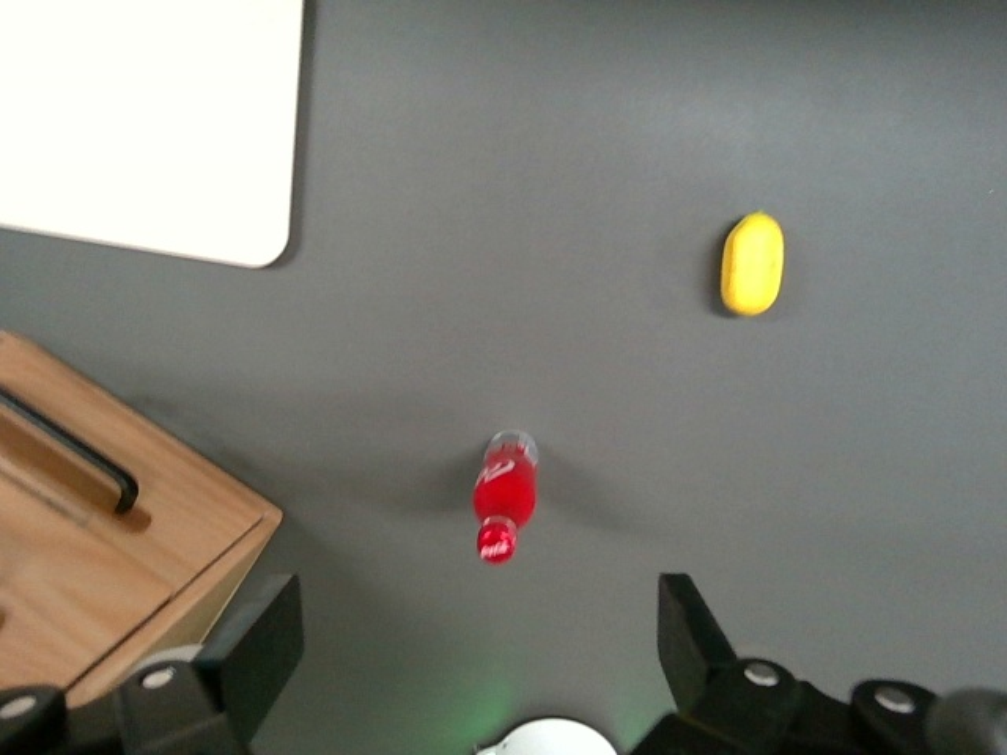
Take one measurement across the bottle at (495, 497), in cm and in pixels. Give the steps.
Actual size ≈ 4.8 cm
Edges: (474, 496), (533, 499)
Apparent size = √((533 − 474)² + (499 − 496)²) = 59 px
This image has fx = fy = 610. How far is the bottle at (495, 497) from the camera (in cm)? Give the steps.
Distance = focal length × actual size ÷ apparent size = 610 × 4.8 ÷ 59 = 49.6 cm
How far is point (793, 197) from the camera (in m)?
0.54
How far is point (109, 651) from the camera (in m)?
0.41
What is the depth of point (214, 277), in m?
0.59
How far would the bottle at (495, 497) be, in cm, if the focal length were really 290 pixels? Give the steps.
Distance = focal length × actual size ÷ apparent size = 290 × 4.8 ÷ 59 = 23.6 cm
